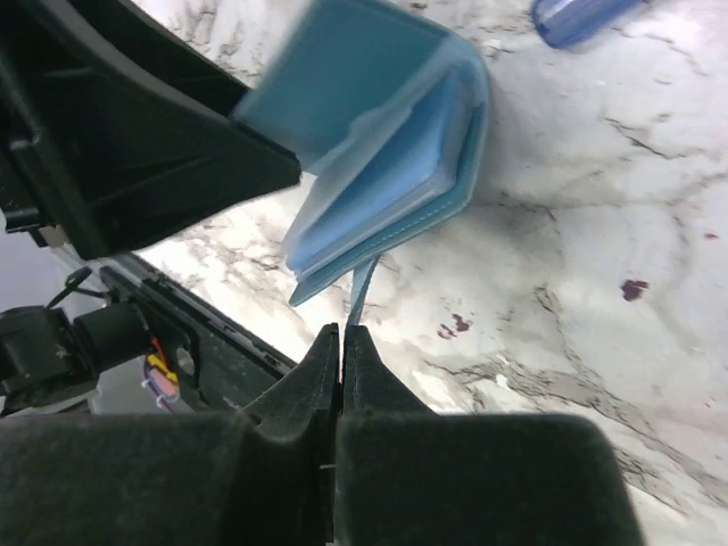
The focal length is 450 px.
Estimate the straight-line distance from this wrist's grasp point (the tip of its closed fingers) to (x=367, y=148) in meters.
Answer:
0.071

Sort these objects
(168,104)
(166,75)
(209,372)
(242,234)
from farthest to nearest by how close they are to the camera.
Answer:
(209,372), (242,234), (166,75), (168,104)

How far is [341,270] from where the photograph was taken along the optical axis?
0.547ft

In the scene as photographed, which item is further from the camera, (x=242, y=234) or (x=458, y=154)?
(x=242, y=234)

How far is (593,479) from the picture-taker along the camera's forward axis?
3.0 cm

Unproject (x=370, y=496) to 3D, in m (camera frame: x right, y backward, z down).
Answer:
(0.000, -0.030, 0.015)

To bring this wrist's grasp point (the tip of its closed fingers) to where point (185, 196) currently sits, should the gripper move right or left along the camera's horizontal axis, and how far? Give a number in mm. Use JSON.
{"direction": "left", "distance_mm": 62}

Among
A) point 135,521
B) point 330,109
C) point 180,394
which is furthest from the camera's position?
point 180,394

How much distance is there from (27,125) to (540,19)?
155mm

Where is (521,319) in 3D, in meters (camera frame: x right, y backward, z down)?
(0.069, -0.198, 0.019)

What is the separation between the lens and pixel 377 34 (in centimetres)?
14.2

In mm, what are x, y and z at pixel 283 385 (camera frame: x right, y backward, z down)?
(-18, -94, 23)

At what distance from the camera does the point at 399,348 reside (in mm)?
254

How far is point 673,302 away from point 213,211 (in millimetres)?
174

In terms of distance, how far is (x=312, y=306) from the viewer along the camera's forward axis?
11.58 inches

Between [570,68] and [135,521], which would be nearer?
[135,521]

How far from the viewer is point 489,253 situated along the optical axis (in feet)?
0.651

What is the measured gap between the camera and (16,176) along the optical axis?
0.446 ft

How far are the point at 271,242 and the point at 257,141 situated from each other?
14.0 cm

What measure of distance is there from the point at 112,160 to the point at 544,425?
6.17 inches

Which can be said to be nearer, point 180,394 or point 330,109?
point 330,109

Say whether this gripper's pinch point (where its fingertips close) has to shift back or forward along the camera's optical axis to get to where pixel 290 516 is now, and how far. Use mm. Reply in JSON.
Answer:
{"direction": "back", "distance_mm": 93}

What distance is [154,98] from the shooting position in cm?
13.7

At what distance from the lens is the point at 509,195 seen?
184 millimetres

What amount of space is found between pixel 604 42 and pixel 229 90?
15.0 cm

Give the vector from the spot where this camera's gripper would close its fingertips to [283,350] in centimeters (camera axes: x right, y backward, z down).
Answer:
(-5.7, -18.5, 3.6)
